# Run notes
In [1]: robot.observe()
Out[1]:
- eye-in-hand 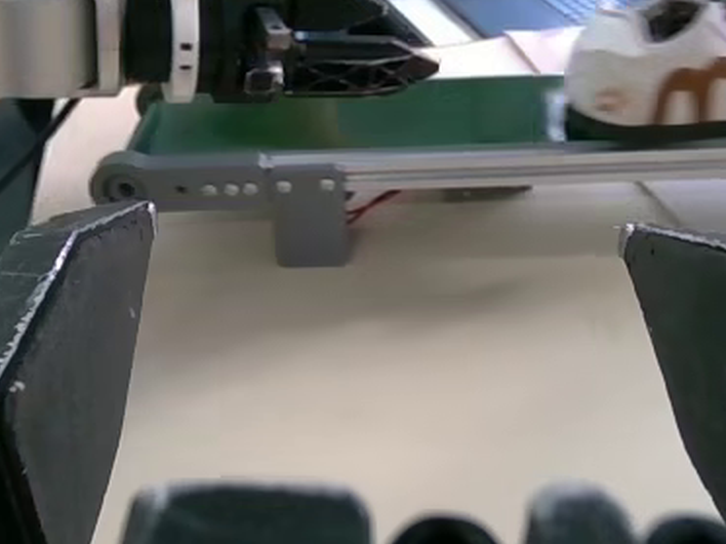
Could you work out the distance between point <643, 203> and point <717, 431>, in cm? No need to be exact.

37 cm

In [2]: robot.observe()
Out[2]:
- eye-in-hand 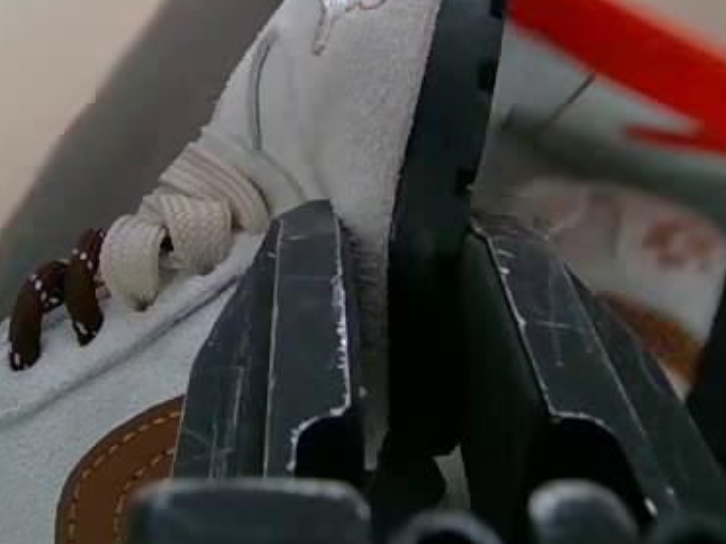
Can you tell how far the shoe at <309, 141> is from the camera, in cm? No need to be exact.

10 cm

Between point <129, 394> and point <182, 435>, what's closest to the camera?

point <182, 435>

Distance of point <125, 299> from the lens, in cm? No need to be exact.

11 cm

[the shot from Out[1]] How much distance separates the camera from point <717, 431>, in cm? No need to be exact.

9 cm

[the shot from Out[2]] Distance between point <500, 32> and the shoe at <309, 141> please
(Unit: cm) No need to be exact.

3 cm

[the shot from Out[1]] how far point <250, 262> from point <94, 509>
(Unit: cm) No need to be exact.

33 cm

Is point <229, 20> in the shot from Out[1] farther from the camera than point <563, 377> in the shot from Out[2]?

yes

